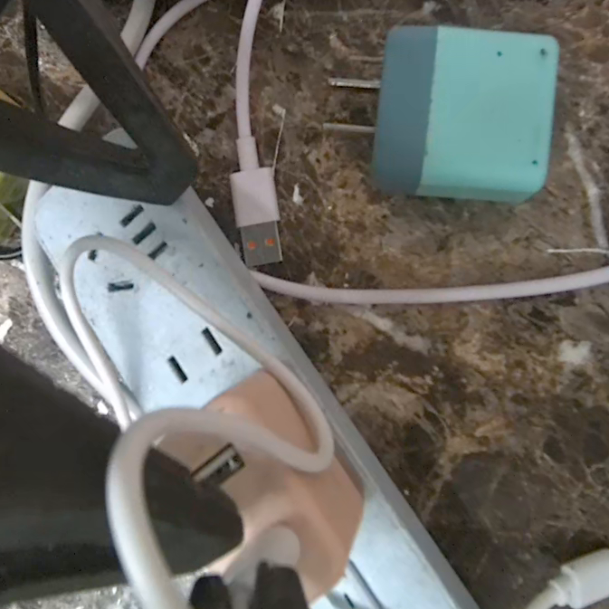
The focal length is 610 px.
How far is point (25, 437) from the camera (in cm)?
6.5
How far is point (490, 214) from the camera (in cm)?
18.5
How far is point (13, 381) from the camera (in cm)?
6.6
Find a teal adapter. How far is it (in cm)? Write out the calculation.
Location: (468, 85)
Opposite edges: (378, 106), (552, 121)
Span in pixels = sqrt((552 - 378)^2 + (121 - 106)^2) = 175 px
True span: about 4.5 cm
Depth = focal length * true span / span in pixels = 610 * 4.5 / 175 = 15.7 cm
